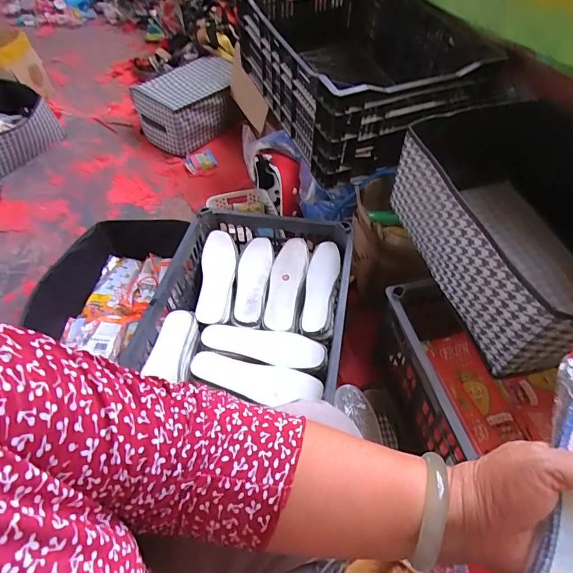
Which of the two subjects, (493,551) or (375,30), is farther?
(375,30)

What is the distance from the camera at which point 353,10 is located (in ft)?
3.644

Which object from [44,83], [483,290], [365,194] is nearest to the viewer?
[483,290]

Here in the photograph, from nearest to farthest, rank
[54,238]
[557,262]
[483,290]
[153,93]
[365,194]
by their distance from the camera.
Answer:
[483,290]
[557,262]
[365,194]
[54,238]
[153,93]

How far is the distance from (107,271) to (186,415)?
35.38 inches

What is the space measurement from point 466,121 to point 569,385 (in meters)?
0.585

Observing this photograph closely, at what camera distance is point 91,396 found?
0.748 ft

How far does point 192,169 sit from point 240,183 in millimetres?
219

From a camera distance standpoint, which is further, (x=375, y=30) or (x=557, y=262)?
(x=375, y=30)

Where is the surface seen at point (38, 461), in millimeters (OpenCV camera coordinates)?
(-125, 88, 197)

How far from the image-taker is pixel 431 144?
0.735 metres

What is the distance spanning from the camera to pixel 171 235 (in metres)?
1.020

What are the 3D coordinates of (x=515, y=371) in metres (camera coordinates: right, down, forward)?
(0.343, 0.127, 0.585)

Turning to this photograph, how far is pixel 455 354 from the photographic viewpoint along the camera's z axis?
2.746ft

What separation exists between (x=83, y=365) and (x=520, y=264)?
2.433 feet

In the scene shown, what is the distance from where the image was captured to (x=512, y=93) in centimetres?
88.2

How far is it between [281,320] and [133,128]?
140.1cm

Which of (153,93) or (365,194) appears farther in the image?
(153,93)

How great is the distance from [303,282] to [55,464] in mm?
630

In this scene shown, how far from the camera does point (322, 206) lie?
1.011 metres

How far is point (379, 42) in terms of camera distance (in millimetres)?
1229

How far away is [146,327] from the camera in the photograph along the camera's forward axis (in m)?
0.704

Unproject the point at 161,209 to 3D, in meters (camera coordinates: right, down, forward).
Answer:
(-0.438, -0.269, 1.366)
